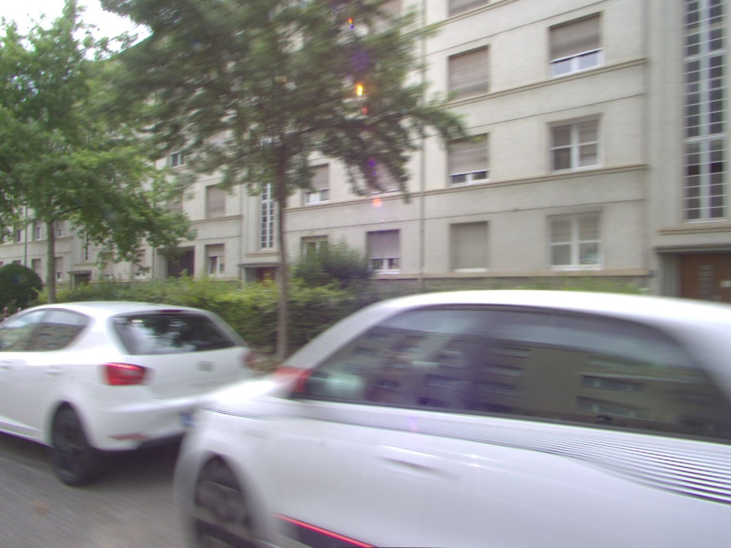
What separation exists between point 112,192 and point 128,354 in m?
13.3

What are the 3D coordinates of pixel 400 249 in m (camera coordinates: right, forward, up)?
(1.41, 17.50, 0.92)

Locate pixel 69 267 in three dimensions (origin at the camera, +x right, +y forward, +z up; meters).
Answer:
(-20.82, 32.92, 0.46)

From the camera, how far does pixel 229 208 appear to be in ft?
76.2

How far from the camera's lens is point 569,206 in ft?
45.4

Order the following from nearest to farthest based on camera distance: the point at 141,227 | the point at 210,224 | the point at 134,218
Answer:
the point at 134,218
the point at 141,227
the point at 210,224

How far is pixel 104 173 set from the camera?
46.4ft

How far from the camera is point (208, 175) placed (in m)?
10.1

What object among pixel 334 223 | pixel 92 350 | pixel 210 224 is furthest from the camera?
pixel 210 224

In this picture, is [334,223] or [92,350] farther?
[334,223]

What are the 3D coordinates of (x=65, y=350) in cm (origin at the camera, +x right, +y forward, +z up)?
(-259, 402, -64)

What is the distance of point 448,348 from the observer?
124 inches

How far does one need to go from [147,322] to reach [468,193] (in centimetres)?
1331

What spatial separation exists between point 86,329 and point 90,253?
3270 centimetres

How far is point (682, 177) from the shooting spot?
12409 mm

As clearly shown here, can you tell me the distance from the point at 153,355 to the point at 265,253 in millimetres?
18200

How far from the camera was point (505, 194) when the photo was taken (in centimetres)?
1501

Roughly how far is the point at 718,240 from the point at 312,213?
14621 millimetres

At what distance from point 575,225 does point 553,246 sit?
906mm

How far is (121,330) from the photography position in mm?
3874

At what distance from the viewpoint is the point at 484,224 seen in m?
15.6

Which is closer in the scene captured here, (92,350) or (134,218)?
(92,350)

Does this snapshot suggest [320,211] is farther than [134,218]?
Yes
